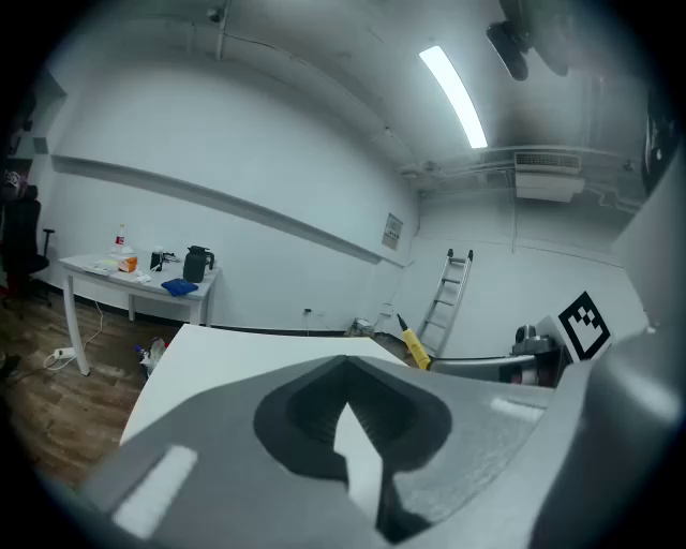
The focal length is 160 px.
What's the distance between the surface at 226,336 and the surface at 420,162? 2.90 m.
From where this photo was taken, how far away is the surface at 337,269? 2.17 m.
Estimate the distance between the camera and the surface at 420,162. 2.02 m.
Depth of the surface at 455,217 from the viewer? 2.33 m.
